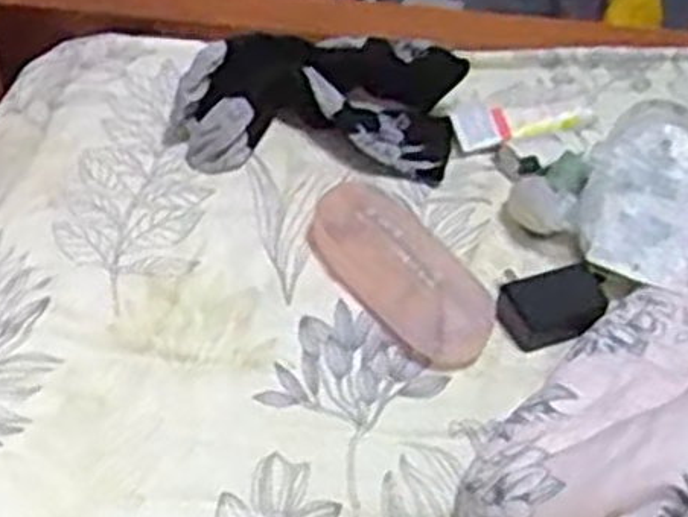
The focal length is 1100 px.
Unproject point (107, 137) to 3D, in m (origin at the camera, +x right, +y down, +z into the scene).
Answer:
(-0.183, -0.093, 0.858)

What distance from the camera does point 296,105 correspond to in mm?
868

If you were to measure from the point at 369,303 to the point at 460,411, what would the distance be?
10.7cm

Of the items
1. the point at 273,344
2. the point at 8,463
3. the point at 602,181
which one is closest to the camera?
the point at 8,463

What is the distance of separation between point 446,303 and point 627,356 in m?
0.12

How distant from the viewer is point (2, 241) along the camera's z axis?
77.9 centimetres

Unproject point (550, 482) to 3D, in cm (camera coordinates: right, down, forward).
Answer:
(10.9, 11.9, 58.2)

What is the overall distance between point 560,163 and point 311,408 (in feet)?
0.94

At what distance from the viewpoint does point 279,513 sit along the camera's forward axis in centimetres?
61.9

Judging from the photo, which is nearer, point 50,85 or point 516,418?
point 516,418

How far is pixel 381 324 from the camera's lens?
0.73 m

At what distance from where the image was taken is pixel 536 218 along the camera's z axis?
0.79 metres

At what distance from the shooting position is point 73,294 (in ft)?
2.35

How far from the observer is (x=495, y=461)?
62.3cm

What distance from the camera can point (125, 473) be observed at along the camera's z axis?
627 millimetres

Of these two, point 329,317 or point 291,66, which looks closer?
point 329,317

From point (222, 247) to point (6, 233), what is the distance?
15.7 cm

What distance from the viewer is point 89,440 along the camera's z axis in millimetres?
643

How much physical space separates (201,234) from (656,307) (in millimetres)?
314

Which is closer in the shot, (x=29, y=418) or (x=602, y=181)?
(x=29, y=418)

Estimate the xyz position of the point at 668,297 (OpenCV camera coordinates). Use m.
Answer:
(0.215, 0.026, 0.744)

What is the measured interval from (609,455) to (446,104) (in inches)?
15.33

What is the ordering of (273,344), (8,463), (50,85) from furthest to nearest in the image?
(50,85), (273,344), (8,463)
